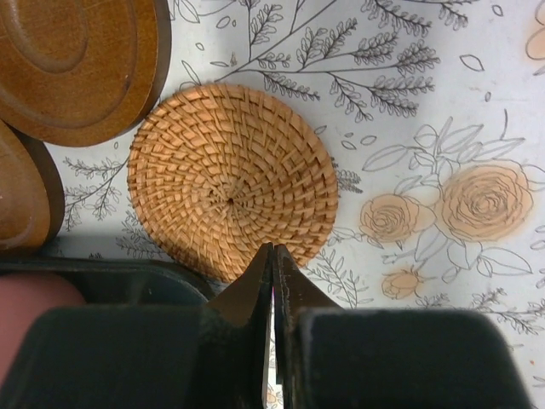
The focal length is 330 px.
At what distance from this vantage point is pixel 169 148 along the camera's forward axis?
15.9cm

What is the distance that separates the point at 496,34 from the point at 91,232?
220mm

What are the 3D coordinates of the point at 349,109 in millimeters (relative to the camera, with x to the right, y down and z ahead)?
(31, -42, 141)

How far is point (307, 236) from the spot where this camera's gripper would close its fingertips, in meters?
0.024

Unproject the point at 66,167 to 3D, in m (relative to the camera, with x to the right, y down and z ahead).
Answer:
(-0.115, -0.022, 0.181)

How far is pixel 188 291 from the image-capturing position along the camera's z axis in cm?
17.1

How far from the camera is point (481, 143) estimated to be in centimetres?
13.7

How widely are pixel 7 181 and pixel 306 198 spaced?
0.165 metres

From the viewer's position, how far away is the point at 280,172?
154mm

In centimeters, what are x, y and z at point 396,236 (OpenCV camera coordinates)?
(5.9, 1.4, 16.3)

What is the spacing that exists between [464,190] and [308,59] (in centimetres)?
8.9

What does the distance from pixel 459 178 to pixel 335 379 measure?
0.460 ft

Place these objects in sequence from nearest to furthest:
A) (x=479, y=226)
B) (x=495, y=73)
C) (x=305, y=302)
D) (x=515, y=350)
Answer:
(x=305, y=302) → (x=495, y=73) → (x=479, y=226) → (x=515, y=350)

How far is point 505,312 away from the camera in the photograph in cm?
17.0

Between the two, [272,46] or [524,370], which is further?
[524,370]

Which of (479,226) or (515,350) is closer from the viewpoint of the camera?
(479,226)

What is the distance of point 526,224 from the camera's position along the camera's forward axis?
0.149 m

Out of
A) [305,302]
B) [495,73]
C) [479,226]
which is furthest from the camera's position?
[479,226]

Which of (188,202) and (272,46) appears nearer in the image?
(272,46)

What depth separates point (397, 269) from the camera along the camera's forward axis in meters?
0.171

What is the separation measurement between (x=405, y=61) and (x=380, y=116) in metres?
0.022

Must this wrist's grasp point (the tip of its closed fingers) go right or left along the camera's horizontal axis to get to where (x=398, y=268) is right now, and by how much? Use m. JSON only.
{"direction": "right", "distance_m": 0.064}

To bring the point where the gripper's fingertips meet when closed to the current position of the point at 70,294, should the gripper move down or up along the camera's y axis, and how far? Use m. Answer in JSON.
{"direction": "down", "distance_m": 0.037}

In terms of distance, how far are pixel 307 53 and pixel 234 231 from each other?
9.1cm

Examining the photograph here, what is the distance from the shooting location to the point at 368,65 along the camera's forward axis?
133 mm

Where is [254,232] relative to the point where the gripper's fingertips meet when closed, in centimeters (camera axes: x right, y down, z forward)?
(-1.0, -0.6, 2.1)

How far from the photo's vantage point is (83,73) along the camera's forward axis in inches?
5.81
